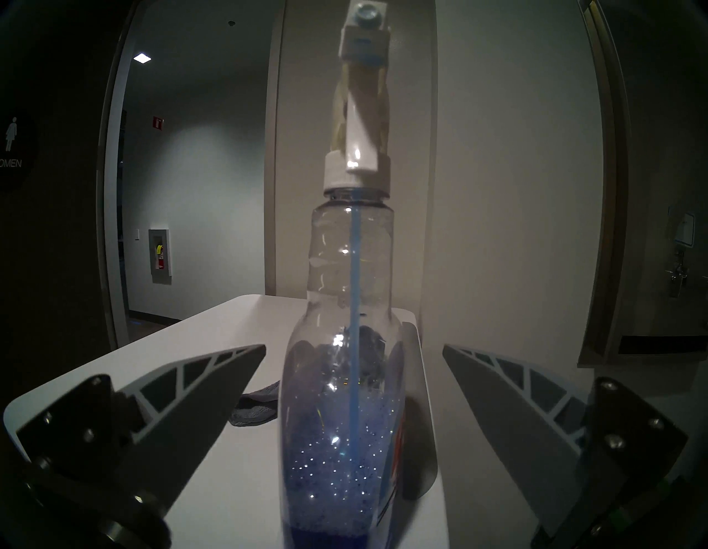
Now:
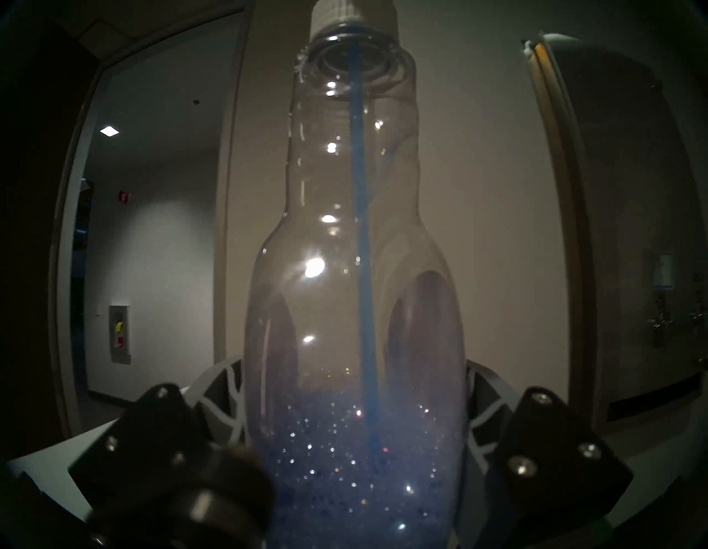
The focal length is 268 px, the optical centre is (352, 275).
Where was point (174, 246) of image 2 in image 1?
[211, 171]
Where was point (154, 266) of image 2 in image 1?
[192, 192]
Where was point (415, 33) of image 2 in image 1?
out of view
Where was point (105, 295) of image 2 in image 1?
[144, 220]
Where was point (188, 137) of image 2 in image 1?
[223, 59]
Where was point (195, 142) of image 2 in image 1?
[230, 65]
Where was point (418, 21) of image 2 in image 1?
out of view
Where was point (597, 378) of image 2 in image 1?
[615, 314]
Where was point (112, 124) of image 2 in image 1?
[146, 51]
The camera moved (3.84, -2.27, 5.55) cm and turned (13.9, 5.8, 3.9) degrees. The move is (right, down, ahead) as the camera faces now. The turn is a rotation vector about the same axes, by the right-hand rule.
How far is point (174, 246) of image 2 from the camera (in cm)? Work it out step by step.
In image 1: (211, 171)
Lens distortion: too large to triangulate
Depth by eye ~ 246.4 cm
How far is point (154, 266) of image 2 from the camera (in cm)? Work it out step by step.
In image 1: (192, 192)
Lens distortion: too large to triangulate
Depth by eye ~ 249.8 cm
